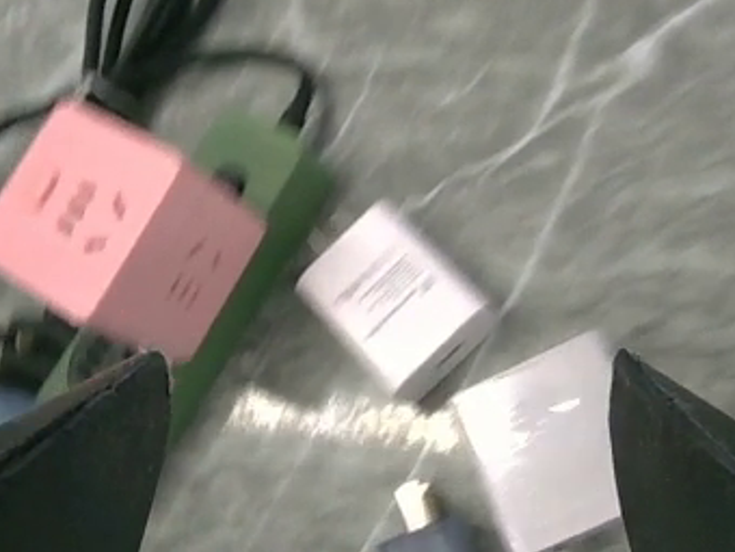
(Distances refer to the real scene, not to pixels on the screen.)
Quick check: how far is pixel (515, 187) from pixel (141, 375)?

8.3 in

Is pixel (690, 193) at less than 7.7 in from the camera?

no

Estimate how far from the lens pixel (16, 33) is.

17.4 in

